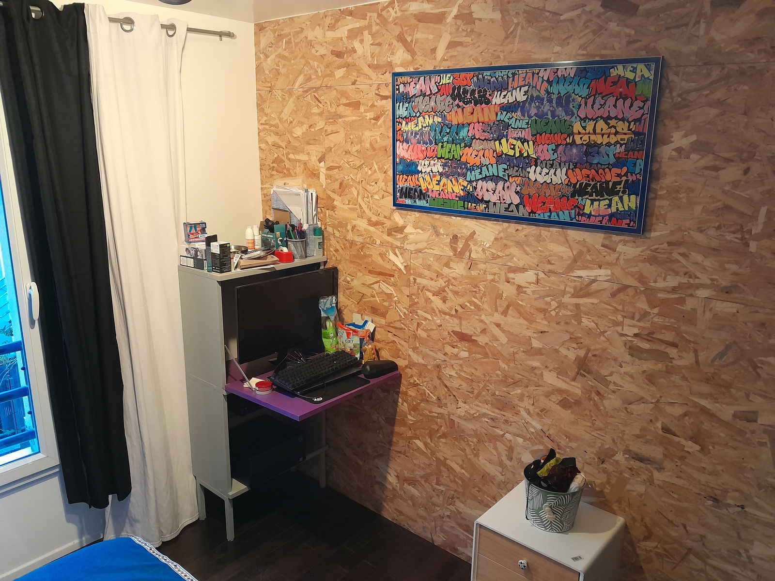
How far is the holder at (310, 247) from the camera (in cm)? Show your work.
Endpoints: (310, 234), (311, 256)
Physical span ≈ 10.7 cm
Apparent span = sqrt((311 - 310)^2 + (256 - 234)^2) = 22 px
Focal length ≈ 580 px
Depth = focal length * physical span / apparent span = 580 * 10.7 / 22 = 282.1 cm
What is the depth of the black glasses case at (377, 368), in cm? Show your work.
Endpoints: (361, 372), (397, 364)
Physical span ≈ 16.2 cm
Apparent span = sqrt((397 - 361)^2 + (372 - 364)^2) = 37 px
Depth = focal length * physical span / apparent span = 580 * 16.2 / 37 = 253.9 cm
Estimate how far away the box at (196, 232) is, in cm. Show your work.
Endpoints: (183, 231), (207, 232)
Physical span ≈ 10.1 cm
Apparent span = sqrt((207 - 183)^2 + (232 - 231)^2) = 24 px
Depth = focal length * physical span / apparent span = 580 * 10.1 / 24 = 244.1 cm
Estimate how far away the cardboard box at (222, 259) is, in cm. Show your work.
Endpoints: (220, 241), (221, 273)
Physical span ≈ 13.3 cm
Apparent span = sqrt((221 - 220)^2 + (273 - 241)^2) = 32 px
Depth = focal length * physical span / apparent span = 580 * 13.3 / 32 = 241.1 cm
